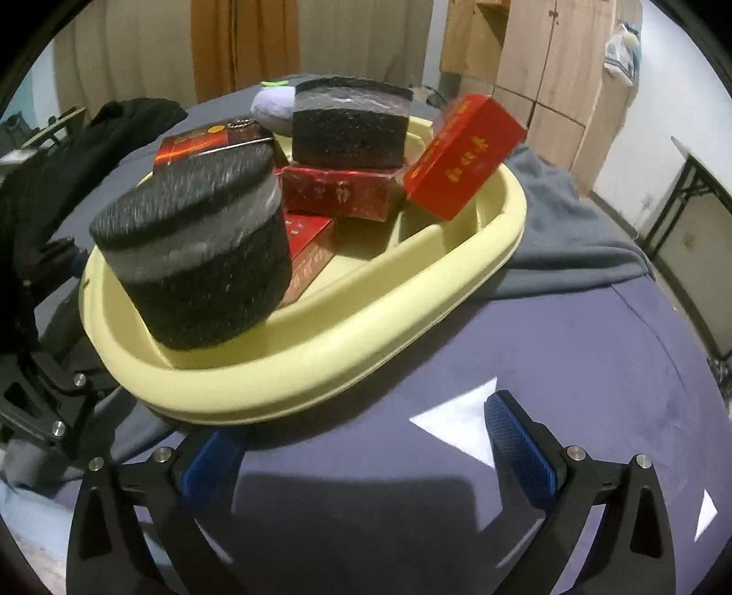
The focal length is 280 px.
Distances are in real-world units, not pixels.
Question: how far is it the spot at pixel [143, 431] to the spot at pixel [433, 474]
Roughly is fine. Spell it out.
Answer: thirteen centimetres

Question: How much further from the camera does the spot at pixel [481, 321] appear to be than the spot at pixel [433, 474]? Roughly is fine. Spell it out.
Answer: five centimetres

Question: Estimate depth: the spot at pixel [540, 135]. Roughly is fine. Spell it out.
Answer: one hundred forty centimetres

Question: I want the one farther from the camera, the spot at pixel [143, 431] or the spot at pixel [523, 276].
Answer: the spot at pixel [523, 276]

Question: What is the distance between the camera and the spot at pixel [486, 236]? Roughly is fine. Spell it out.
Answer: eleven centimetres

